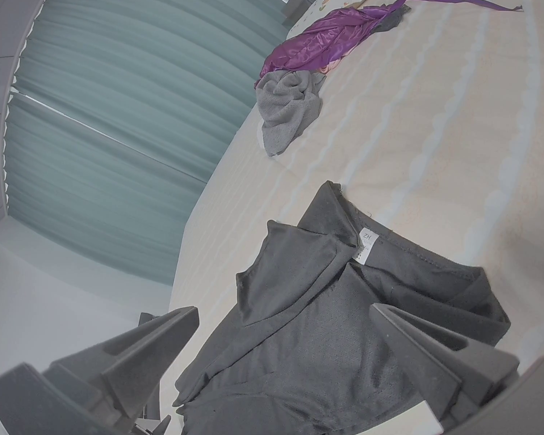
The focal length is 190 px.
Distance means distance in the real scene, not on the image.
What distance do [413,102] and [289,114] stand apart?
0.239 m

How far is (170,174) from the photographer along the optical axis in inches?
58.54

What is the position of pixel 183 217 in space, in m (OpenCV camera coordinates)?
(-0.873, -0.001, 1.754)

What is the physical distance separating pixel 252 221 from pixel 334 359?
300 millimetres

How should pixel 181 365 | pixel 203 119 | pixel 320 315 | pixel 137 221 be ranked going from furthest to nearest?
pixel 137 221, pixel 203 119, pixel 181 365, pixel 320 315

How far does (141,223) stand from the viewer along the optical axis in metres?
1.672

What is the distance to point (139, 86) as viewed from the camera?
3.368ft

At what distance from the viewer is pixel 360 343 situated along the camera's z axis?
119 millimetres

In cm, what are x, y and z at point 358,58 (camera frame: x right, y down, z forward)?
(17.9, -33.6, 29.7)

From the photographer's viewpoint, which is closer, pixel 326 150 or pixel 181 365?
pixel 326 150

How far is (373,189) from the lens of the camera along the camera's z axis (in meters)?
0.180

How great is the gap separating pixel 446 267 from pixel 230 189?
2.118 feet

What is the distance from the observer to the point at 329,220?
19.9 centimetres

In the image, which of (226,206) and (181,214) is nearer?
(226,206)

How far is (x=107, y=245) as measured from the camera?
1.689m

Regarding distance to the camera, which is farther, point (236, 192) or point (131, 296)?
point (131, 296)

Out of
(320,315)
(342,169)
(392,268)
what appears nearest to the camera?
(392,268)

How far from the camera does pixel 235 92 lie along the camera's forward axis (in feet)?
4.097

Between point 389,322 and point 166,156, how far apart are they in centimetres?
170.8

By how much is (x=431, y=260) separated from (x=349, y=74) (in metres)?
0.382

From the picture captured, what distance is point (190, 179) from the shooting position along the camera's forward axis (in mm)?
1563

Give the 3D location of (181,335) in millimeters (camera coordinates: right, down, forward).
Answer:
(-43, 55, 75)

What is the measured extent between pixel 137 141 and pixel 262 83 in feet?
4.631
